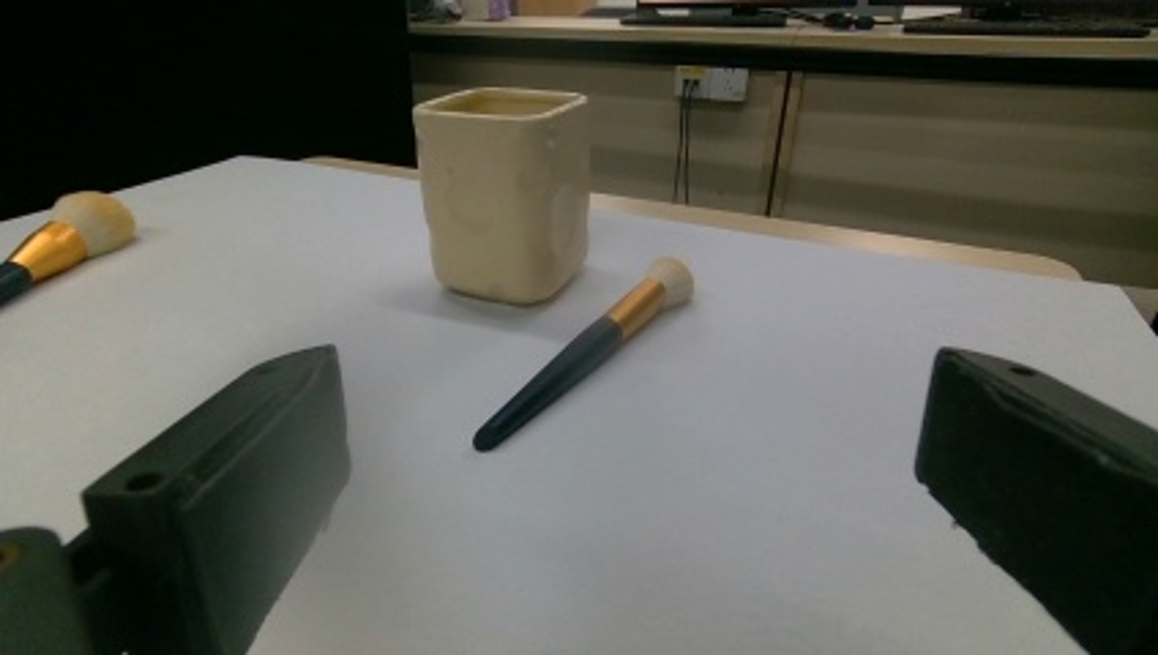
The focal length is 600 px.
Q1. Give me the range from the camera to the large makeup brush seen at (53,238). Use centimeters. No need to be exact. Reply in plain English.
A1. Seen from the camera, the large makeup brush seen at (53,238) lies at a depth of 39 cm.

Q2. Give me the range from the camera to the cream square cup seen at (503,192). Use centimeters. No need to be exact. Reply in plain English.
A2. Seen from the camera, the cream square cup seen at (503,192) lies at a depth of 31 cm.

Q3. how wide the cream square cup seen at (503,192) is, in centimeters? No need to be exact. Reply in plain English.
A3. To grasp the cream square cup seen at (503,192), the gripper must open about 10 cm.

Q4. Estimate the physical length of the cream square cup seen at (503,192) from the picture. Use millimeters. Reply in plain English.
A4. The estimated length of the cream square cup seen at (503,192) is 134 mm.

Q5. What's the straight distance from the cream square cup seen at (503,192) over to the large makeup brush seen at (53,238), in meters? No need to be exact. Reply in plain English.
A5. Going straight from the cream square cup seen at (503,192) to the large makeup brush seen at (53,238) covers 0.32 m.

